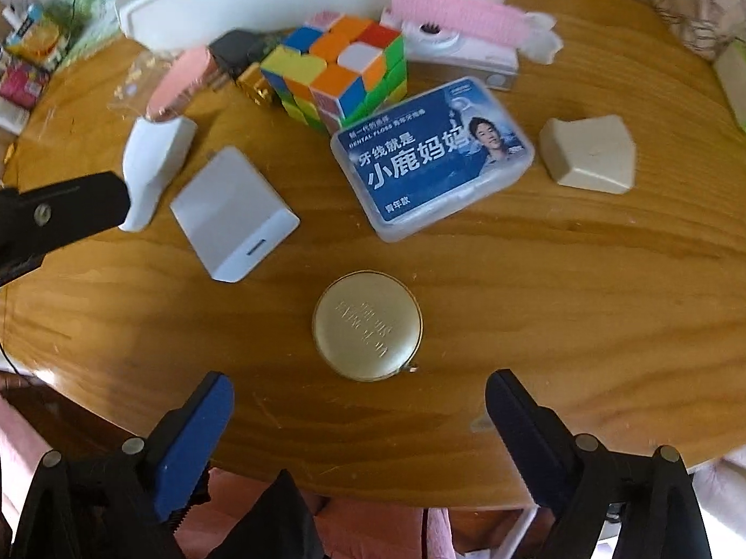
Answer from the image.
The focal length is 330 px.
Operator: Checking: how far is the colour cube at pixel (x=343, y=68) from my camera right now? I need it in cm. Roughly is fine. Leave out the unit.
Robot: 13
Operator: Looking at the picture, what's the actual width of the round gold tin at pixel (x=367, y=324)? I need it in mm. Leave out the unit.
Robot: 54
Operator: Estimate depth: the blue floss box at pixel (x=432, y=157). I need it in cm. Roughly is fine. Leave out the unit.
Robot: 15
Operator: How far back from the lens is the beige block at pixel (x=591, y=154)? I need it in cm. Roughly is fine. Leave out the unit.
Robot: 14
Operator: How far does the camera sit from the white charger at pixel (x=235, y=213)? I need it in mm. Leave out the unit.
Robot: 161
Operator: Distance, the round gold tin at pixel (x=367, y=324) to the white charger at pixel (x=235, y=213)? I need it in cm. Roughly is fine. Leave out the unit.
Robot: 9
